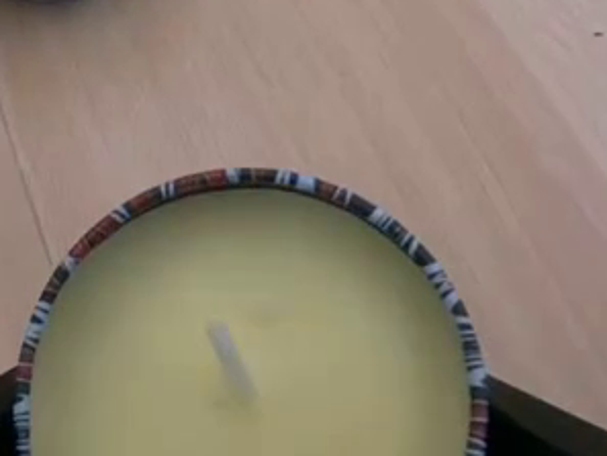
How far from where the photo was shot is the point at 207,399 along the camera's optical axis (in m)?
0.08

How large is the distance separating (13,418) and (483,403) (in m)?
0.06

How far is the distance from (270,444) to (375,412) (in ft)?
0.04

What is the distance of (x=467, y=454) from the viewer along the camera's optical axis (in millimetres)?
83

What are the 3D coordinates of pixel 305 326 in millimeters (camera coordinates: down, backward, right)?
(13, -86, 0)

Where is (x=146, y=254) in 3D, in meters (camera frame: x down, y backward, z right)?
(0.003, -0.085, -0.021)

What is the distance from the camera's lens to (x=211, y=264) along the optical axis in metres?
0.09

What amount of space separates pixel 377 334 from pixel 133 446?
3.4 cm

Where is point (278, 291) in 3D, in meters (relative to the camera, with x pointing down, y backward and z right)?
(0.008, -0.087, -0.004)

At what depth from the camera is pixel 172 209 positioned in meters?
0.09

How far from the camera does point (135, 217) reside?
0.282 feet

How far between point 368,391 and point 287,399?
0.01 metres

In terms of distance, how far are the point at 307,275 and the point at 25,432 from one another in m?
0.04

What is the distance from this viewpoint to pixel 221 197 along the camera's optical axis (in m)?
0.09

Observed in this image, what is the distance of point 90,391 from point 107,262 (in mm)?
17

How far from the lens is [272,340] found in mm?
85

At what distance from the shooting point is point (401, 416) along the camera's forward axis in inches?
3.33

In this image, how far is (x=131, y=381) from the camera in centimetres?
8.1
